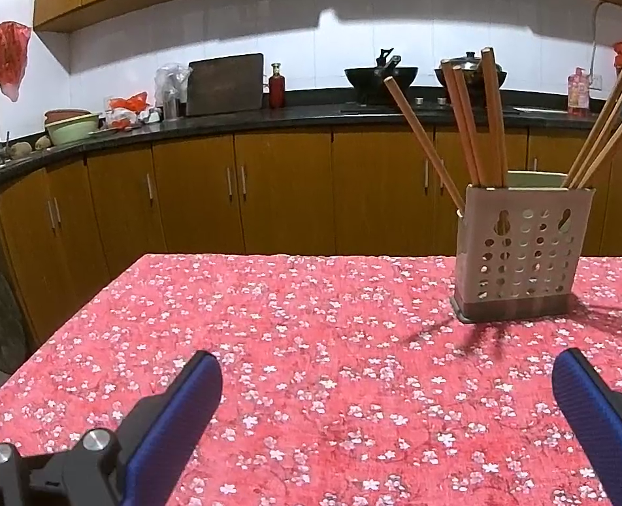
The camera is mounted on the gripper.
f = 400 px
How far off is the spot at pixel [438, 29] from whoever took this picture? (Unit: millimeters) 1711 millimeters
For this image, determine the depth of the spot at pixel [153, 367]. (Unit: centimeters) 35.4 centimeters
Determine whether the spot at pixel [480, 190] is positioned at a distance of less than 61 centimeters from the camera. Yes
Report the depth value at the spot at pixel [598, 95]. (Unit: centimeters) 166.6 centimeters
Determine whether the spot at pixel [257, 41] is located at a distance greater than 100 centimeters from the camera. Yes
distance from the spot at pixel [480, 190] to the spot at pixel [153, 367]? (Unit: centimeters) 34.3 centimeters
